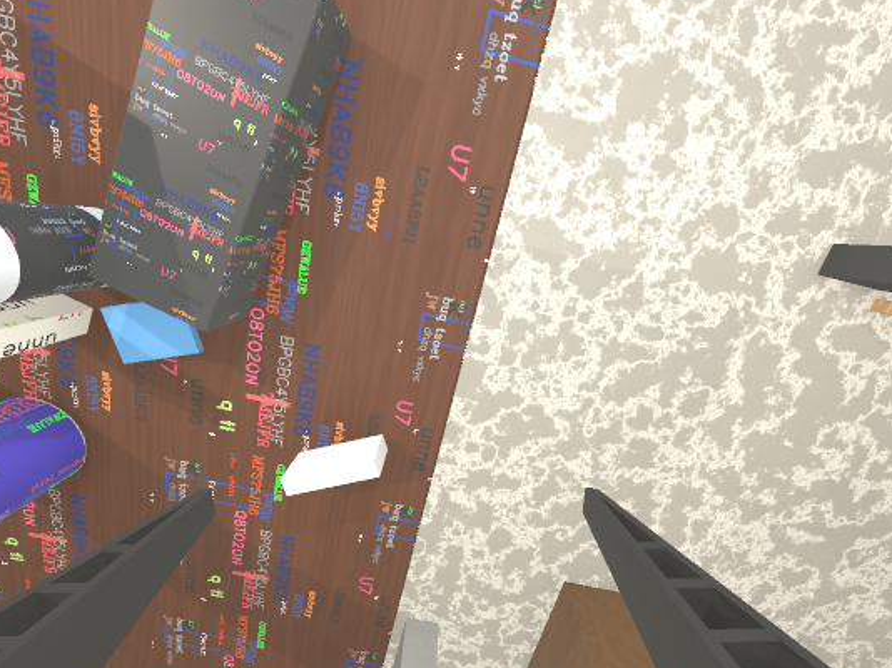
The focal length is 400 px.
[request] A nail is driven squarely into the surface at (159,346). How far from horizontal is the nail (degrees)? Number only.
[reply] 90
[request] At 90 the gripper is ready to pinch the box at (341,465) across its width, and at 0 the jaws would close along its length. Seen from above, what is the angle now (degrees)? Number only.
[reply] 14
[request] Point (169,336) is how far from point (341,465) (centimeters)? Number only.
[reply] 13.9
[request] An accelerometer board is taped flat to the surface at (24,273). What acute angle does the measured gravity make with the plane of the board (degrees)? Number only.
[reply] 0
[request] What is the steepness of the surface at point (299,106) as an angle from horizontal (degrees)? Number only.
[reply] 90
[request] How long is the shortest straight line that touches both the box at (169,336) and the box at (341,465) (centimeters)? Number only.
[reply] 9.5
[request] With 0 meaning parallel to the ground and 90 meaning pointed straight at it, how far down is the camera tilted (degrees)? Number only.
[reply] 76
